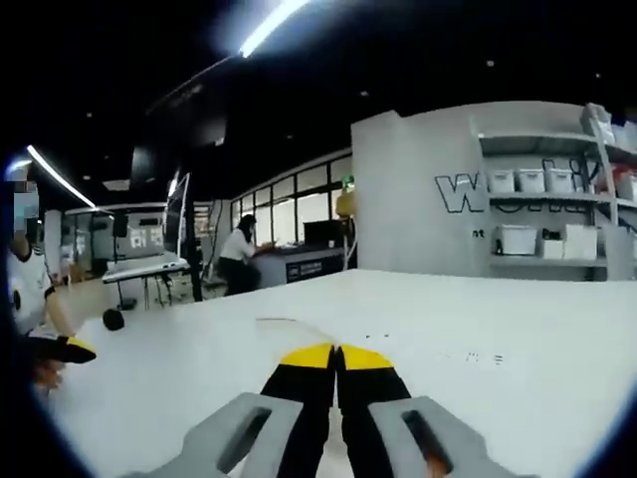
Question: distance from camera to the person at (x=239, y=261)? Round it.
Answer: approx. 8 feet

Question: distance from camera to the spot at pixel (x=379, y=265)? Round it.
Answer: approx. 9 feet

Question: distance from camera to the spot at pixel (x=286, y=302)? Round it.
Answer: approx. 2 feet

Question: distance from camera to the spot at pixel (x=416, y=182)? Round it.
Answer: approx. 8 feet

Question: distance from camera to the spot at pixel (x=318, y=179)? Round it.
Answer: approx. 14 feet

Question: distance from camera to the spot at pixel (x=302, y=228)? Round it.
Answer: approx. 15 feet

Question: Is the distance from the camera to the bag at (x=284, y=325) greater than the distance to the spot at pixel (x=225, y=366)? Write 1 for yes and 0 for no.
Answer: 1

Question: The spot at pixel (x=299, y=380) is less than 0.5 feet from camera, true? Write 1 for yes and 0 for no.
Answer: 1

